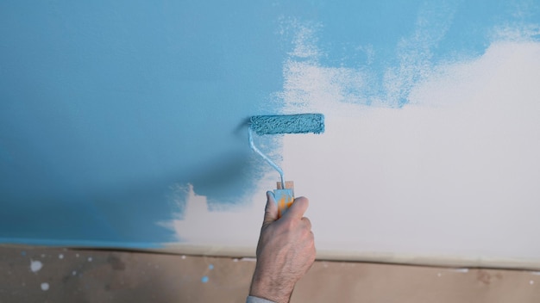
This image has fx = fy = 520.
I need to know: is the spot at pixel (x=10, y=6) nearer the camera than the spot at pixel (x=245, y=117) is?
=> yes
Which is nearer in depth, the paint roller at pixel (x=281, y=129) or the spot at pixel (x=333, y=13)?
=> the spot at pixel (x=333, y=13)
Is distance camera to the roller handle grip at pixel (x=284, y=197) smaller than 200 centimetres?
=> yes
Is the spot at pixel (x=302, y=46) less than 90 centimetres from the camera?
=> yes
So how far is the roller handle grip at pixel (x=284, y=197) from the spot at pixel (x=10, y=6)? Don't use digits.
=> forty-four centimetres
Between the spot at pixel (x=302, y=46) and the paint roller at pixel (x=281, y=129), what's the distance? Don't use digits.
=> fourteen centimetres
